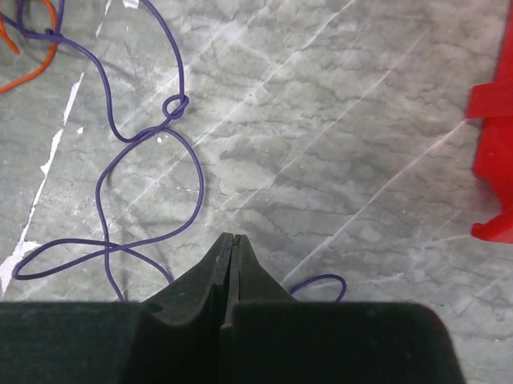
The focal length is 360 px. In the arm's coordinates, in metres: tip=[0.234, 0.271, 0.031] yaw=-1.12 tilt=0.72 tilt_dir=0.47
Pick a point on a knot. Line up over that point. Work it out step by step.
Knot: pixel (173, 115)
Spot straight below the gripper: (236, 228)
Offset right in the image ≈ -0.025 m
Offset up in the image ≈ 0.052 m
Image right, in the arm's axes = (cos(yaw), sin(yaw)) = (cos(-1.12), sin(-1.12)) = (0.436, -0.900)
Image up, in the arm's axes = (-sin(yaw), cos(yaw)) = (0.900, 0.436)
Move = offset right × image right + offset up × image up = -0.025 × (0.436, -0.900) + 0.052 × (0.900, 0.436) = (0.036, 0.045) m
New position = tip + move = (0.234, 0.271) + (0.036, 0.045) = (0.270, 0.316) m
Length of the move = √(0.036² + 0.045²) = 0.058 m
Already lined up (within 0.02 m)? 0.058 ≥ 0.02, so no
